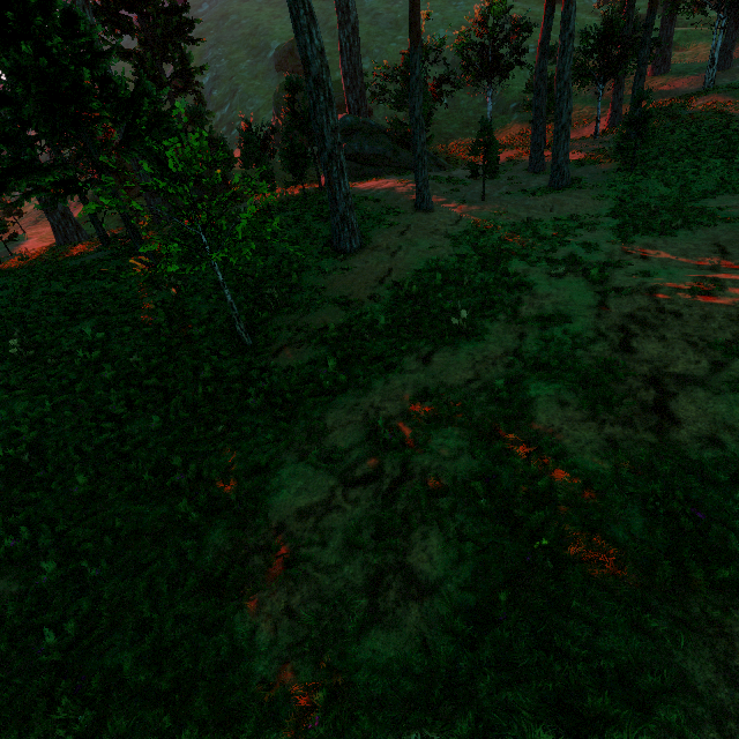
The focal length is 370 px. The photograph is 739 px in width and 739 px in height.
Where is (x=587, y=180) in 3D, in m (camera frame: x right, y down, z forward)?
(11.76, -10.20, 19.97)

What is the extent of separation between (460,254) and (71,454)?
13.3 m

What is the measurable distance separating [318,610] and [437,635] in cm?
152

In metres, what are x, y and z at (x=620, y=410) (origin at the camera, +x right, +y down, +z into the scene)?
(4.31, 0.70, 6.34)

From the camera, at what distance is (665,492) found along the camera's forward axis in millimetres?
4930

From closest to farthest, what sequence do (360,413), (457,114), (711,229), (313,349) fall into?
(360,413), (313,349), (711,229), (457,114)

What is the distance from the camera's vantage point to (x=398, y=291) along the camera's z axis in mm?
11945

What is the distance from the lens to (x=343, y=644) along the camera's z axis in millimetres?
4332

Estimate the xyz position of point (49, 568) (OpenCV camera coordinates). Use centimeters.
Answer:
(-516, 321, 595)

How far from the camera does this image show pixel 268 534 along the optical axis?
232 inches

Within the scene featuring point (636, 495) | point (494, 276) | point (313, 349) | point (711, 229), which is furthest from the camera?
point (711, 229)

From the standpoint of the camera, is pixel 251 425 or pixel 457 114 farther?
pixel 457 114

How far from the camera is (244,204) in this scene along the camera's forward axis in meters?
25.2

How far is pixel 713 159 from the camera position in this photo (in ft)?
61.7

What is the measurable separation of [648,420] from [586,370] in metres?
1.68

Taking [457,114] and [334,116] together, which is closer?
[334,116]

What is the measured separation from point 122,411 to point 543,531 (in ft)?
31.7

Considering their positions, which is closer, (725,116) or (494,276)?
(494,276)

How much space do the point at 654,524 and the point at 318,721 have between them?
4451mm

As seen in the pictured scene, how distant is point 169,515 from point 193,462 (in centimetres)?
121

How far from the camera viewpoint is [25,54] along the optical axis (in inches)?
371

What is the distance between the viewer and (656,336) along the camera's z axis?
309 inches

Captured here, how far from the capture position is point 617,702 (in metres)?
3.43
